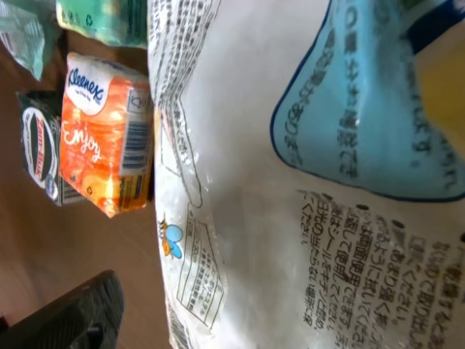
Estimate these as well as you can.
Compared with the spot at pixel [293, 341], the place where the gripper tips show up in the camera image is higher.
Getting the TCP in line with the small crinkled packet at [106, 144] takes 3 inches left and 1 inch up.
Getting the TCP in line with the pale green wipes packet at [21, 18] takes 6 inches left and 3 inches up.
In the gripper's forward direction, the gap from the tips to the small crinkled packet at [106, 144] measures 3 inches.
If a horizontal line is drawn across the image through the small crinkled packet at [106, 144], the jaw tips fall below it.
